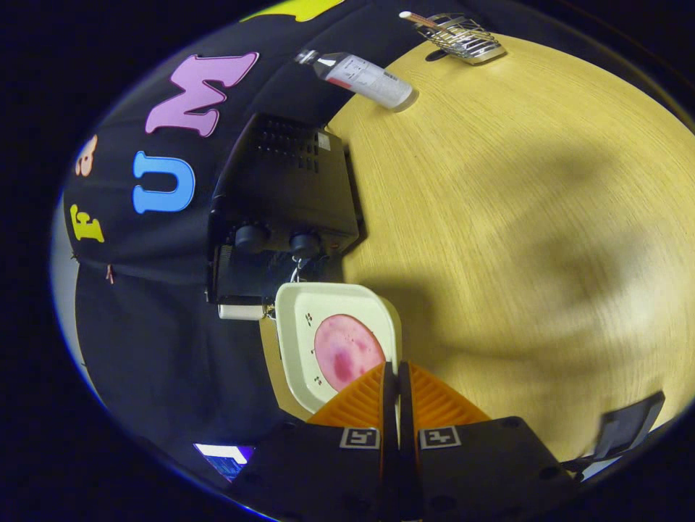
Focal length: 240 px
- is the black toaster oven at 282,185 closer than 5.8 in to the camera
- nope
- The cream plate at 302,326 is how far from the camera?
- Around 24.2 cm.
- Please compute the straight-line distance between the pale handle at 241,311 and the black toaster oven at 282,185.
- It comes to 60.1 cm.
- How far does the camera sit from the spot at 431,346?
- Estimated at 21.5 cm.
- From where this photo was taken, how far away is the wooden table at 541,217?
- Around 13.4 cm.
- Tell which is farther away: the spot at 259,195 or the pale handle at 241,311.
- The pale handle at 241,311 lies farther out.
